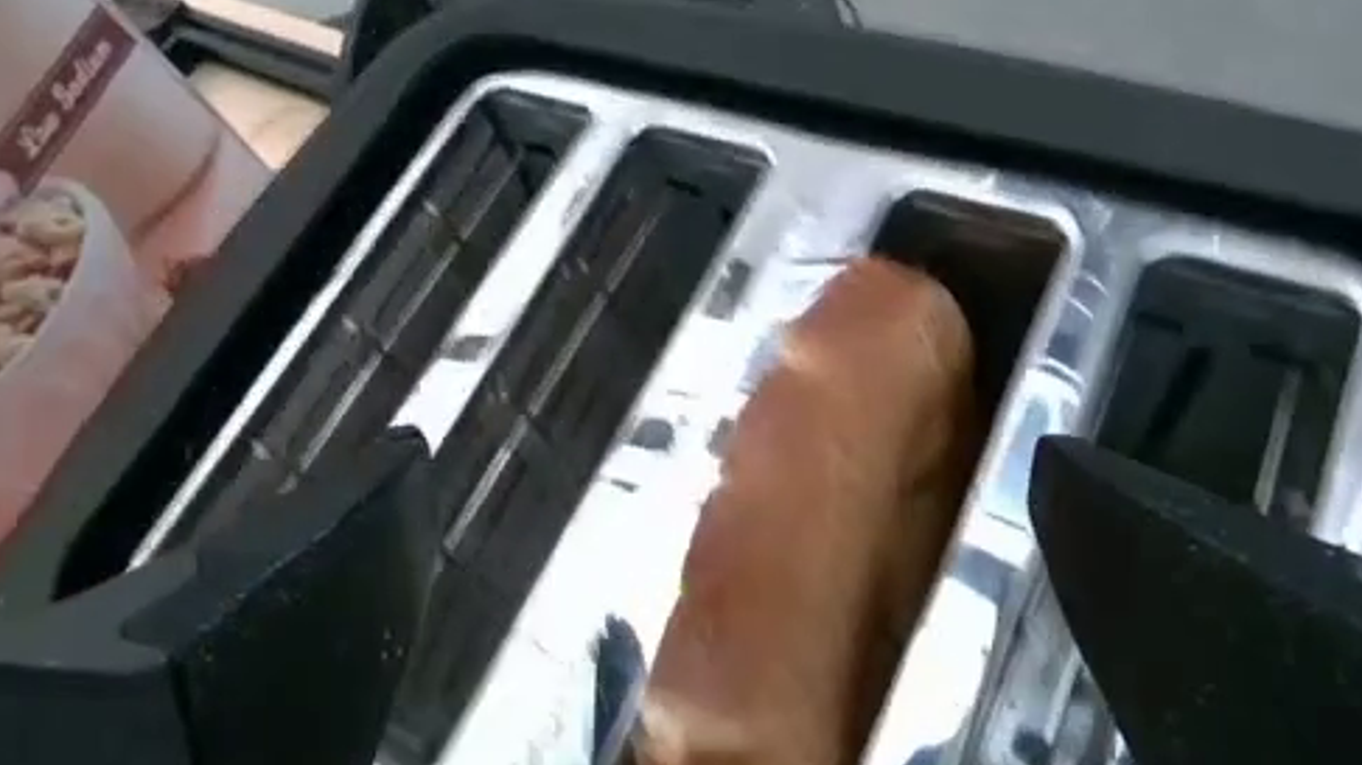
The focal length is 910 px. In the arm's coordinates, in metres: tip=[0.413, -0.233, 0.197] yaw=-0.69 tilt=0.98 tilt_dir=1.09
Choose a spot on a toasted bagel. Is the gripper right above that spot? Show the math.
Toasted bagel: pixel (828, 483)
Spot straight below the gripper: (763, 518)
Gap right in the image ≈ 0.008 m
Gap up in the image ≈ 0.004 m
Image right, in the arm's axes = (cos(yaw), sin(yaw)) = (cos(-0.69), sin(-0.69)) = (0.771, -0.637)
Image up, in the arm's axes = (-sin(yaw), cos(yaw)) = (0.637, 0.771)
Move = gap right × image right + gap up × image up = 0.008 × (0.771, -0.637) + 0.004 × (0.637, 0.771) = (0.009, -0.002) m
Target = tip + move = (0.413, -0.233) + (0.009, -0.002) = (0.422, -0.235) m
Distance to move = √(0.009² + (-0.002)²) = 0.009 m
Lined up (within 0.02 m)? 0.009 < 0.02, so yes
